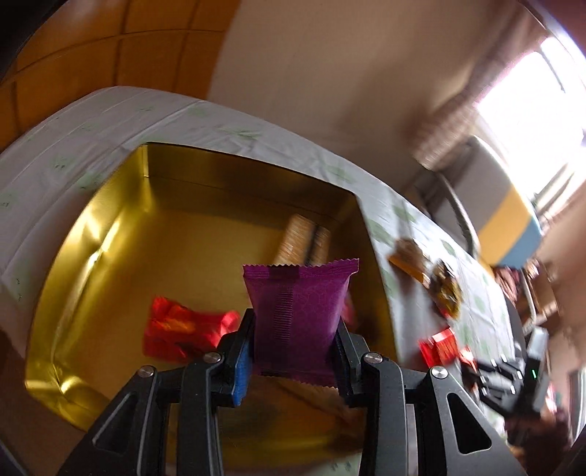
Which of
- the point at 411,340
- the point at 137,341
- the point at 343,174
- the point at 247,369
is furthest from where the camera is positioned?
the point at 343,174

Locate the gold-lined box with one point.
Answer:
[91,234]

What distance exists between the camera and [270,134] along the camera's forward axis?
383mm

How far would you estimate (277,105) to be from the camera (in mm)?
1093

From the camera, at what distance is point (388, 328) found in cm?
17.0

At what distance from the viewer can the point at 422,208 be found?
1.044 meters

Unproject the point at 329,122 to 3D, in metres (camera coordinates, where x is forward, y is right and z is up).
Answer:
(1.114, 0.218, 0.762)

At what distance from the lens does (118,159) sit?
8.85 inches

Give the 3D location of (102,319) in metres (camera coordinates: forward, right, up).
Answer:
(0.132, -0.156, -0.053)

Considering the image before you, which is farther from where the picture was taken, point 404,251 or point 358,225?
point 404,251

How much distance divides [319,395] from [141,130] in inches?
17.45

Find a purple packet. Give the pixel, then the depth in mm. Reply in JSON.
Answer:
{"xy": [298, 314], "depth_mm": 88}

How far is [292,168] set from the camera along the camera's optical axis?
33.8 centimetres

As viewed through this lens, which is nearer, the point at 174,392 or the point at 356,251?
the point at 174,392

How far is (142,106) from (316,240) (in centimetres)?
45.9

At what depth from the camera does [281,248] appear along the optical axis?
220mm

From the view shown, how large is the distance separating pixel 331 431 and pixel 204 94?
155.6cm

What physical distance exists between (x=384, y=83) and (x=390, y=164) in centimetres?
50.8

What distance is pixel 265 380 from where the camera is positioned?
161 millimetres
